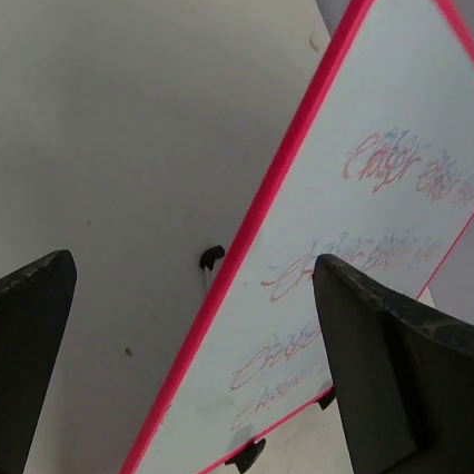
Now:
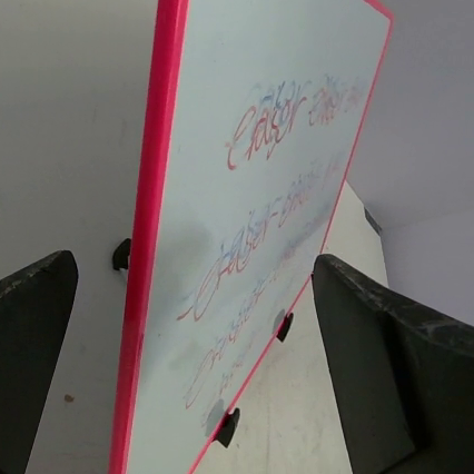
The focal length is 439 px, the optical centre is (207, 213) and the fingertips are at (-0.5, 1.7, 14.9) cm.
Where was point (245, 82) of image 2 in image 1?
[379, 111]
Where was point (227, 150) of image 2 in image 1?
[347, 158]
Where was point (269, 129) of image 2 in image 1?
[383, 165]
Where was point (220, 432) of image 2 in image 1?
[240, 454]
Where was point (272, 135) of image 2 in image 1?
[383, 172]
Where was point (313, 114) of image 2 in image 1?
[422, 180]
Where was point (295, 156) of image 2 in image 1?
[395, 209]
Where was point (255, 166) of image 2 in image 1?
[362, 190]
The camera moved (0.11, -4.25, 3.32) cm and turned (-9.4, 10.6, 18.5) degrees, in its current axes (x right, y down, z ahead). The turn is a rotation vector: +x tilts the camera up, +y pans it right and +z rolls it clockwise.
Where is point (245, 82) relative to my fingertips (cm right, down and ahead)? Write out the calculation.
In image 1: (379, 111)
Lens distortion: small
With the camera's turn undone = (379, 111) rotated by (9.4, -10.6, -18.5) degrees = (247, 1)
Parallax in y = 1 - 82 = -81 px
Pixels from centre = 1 - 213 = -212 px
Depth = (focal length × move down - pixels from centre × move ahead) / parallax = (439 × (-4.25) - (-212) × 3.32) / (-81) = (-1865.75 - (-703.84)) / (-81) = -1161.91 / (-81) = 14.3 cm
Right of the camera = (x - centre x) × depth / focal length = (245 - 207) × 14.3 / 439 = 1.2 cm
Down from the camera = (y - centre y) × depth / focal length = (82 - 213) × 14.3 / 439 = -4.3 cm
Offset = (right, down, depth) - fingertips = (1.2, -4.3, 14.3) - (-0.5, 1.7, 14.9) = (1.7, -6.0, -0.6) cm
Is that point where the fingertips would close? no
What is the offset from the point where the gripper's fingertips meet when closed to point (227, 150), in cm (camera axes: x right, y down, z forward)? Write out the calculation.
In image 1: (347, 158)
Lens distortion: small
With the camera's turn undone = (347, 158) rotated by (9.4, -10.6, -18.5) degrees = (231, 58)
Parallax in y = 58 - 150 = -92 px
Pixels from centre = 58 - 213 = -155 px
Depth = (focal length × move down - pixels from centre × move ahead) / parallax = (439 × (-4.25) - (-155) × 3.32) / (-92) = (-1865.75 - (-514.6)) / (-92) = -1351.15 / (-92) = 14.7 cm
Right of the camera = (x - centre x) × depth / focal length = (227 - 207) × 14.7 / 439 = 0.7 cm
Down from the camera = (y - centre y) × depth / focal length = (150 - 213) × 14.7 / 439 = -2.1 cm
Offset = (right, down, depth) - fingertips = (0.7, -2.1, 14.7) - (-0.5, 1.7, 14.9) = (1.2, -3.8, -0.2) cm
Is that point where the fingertips would close? no
